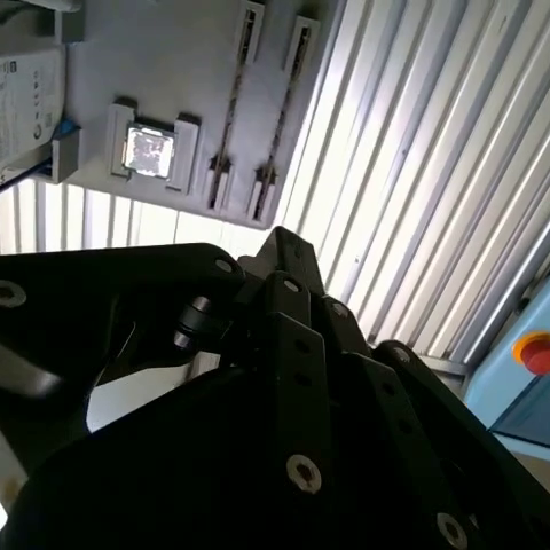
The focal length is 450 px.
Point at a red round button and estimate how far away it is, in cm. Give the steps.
Pixel: (541, 356)
Endpoints: (537, 331), (537, 375)
Size in the image = 375 - 331 = 44 px
Real size ≈ 3.7 cm
Distance from the camera = focal length · real size / size in the image = 450 · 3.7 / 44 = 37.8 cm
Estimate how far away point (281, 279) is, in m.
0.121
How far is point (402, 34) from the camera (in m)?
0.307
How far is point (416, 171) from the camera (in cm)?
35.6
